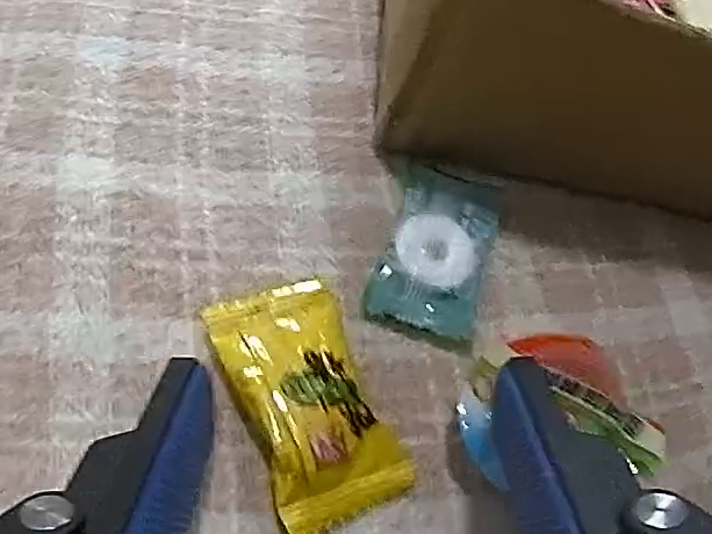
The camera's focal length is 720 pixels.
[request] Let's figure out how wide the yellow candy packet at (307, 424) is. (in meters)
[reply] 0.022
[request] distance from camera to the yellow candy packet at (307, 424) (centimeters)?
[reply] 12.3
